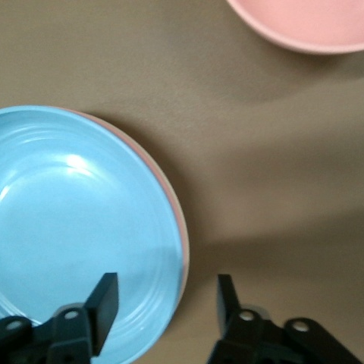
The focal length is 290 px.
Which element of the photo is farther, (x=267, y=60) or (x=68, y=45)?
(x=68, y=45)

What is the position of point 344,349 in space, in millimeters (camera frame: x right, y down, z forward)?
(54, 55, 94)

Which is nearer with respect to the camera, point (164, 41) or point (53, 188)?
point (164, 41)

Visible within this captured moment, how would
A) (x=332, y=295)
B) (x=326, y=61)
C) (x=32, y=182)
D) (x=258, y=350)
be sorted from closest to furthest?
(x=258, y=350) → (x=326, y=61) → (x=332, y=295) → (x=32, y=182)

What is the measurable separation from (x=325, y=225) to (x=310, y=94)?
0.09 m

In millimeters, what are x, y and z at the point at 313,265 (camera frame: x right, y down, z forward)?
(96, 61, 210)

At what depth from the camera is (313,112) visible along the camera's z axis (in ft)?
0.64

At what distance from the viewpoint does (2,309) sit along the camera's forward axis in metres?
0.24

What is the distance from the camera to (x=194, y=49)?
0.20 m

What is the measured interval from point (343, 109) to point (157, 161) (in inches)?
5.27

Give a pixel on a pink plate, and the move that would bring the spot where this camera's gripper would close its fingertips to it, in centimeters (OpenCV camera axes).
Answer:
(180, 227), offset (0.6, -3.1, 2.6)

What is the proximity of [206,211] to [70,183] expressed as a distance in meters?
0.11

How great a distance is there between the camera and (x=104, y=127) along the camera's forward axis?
0.18 m

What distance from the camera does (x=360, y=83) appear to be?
0.611 ft

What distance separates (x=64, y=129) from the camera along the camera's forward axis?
20.4 cm

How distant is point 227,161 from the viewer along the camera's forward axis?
0.21 m

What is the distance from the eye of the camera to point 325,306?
21.3 centimetres

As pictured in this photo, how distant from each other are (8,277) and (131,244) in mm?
114
